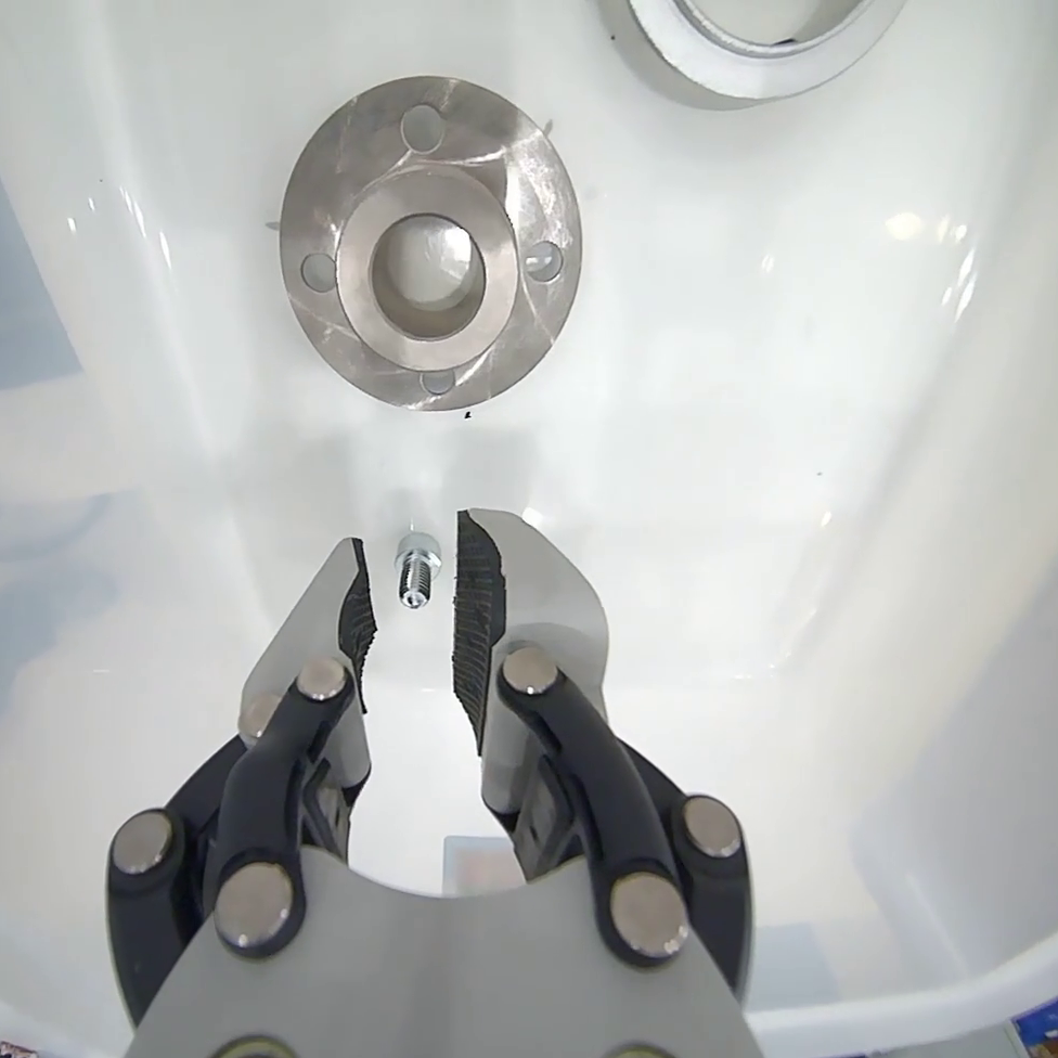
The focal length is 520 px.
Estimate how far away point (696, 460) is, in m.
0.128
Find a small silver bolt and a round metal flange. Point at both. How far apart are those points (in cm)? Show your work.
Small silver bolt: at (417, 575), depth ~ 13.5 cm
Round metal flange: at (515, 346), depth ~ 10.3 cm
Difference in the image plane ~ 5.2 cm
Depth difference = 13.5 - 10.3 = 3.2 cm
Straight-line distance = sqrt(difference in the image plane**2 + depth difference**2) = sqrt(5.2**2 + 3.2**2) = 6.1 cm
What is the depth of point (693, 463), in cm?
12.9
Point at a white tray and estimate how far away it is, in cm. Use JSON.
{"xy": [874, 540], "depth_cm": 14.3}
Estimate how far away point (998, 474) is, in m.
0.129
